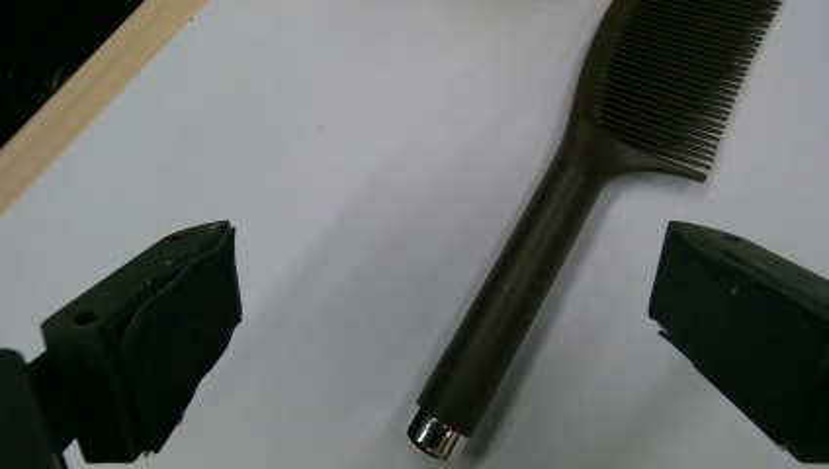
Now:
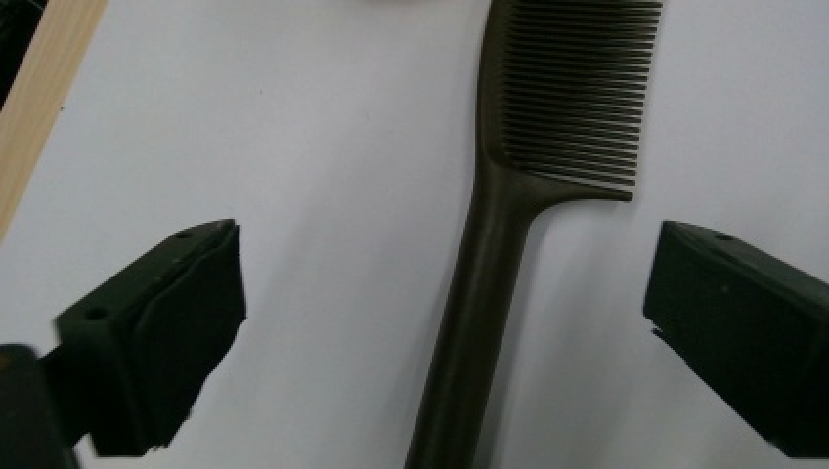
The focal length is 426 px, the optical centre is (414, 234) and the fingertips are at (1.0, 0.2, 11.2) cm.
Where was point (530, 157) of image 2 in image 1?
[620, 123]
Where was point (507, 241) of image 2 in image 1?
[580, 192]
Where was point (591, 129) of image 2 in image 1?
[681, 111]
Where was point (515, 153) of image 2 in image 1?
[606, 116]
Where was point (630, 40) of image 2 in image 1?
[738, 37]
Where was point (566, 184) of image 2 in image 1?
[647, 154]
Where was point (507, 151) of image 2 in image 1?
[599, 113]
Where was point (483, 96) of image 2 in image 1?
[589, 66]
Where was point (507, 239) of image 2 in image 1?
[581, 190]
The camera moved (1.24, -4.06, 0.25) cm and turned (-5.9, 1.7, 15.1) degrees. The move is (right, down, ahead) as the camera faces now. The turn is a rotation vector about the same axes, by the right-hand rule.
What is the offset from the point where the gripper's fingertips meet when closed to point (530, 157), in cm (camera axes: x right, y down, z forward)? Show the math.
In image 1: (620, 123)
Lens distortion: small
Corrected for the turn = (620, 123) rotated by (5.9, -1.7, -15.1) degrees = (570, 27)
Shift in y = 27 − 157 = -130 px
Pixels from centre = 27 − 234 = -207 px
Depth = (focal length × move down − pixels from centre × move ahead) ÷ shift = (426 × (-4.06) − (-207) × 0.25) ÷ (-130) = (-1729.56 − (-51.75)) ÷ (-130) = -1677.81 ÷ (-130) = 12.9 cm
Right of the camera = (x − centre x) × depth ÷ focal length = (530 − 414) × 12.9 ÷ 426 = 3.5 cm
Down from the camera = (y − centre y) × depth ÷ focal length = (157 − 234) × 12.9 ÷ 426 = -2.3 cm
Offset = (right, down, depth) − fingertips = (3.5, -2.3, 12.9) − (1.0, 0.2, 11.2) = (2.5, -2.5, 1.7) cm
Would the fingertips close on that exact spot? no
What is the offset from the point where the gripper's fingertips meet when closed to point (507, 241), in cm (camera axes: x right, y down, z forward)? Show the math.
In image 1: (580, 192)
Lens distortion: small
Corrected for the turn = (580, 192) rotated by (5.9, -1.7, -15.1) degrees = (546, 107)
Shift in y = 107 − 241 = -134 px
Pixels from centre = 107 − 234 = -127 px
Depth = (focal length × move down − pixels from centre × move ahead) ÷ shift = (426 × (-4.06) − (-127) × 0.25) ÷ (-134) = (-1729.56 − (-31.75)) ÷ (-134) = -1697.81 ÷ (-134) = 12.7 cm
Right of the camera = (x − centre x) × depth ÷ focal length = (507 − 414) × 12.7 ÷ 426 = 2.8 cm
Down from the camera = (y − centre y) × depth ÷ focal length = (241 − 234) × 12.7 ÷ 426 = 0.2 cm
Offset = (right, down, depth) − fingertips = (2.8, 0.2, 12.7) − (1.0, 0.2, 11.2) = (1.8, 0.0, 1.5) cm
Would the fingertips close on that exact spot? maybe
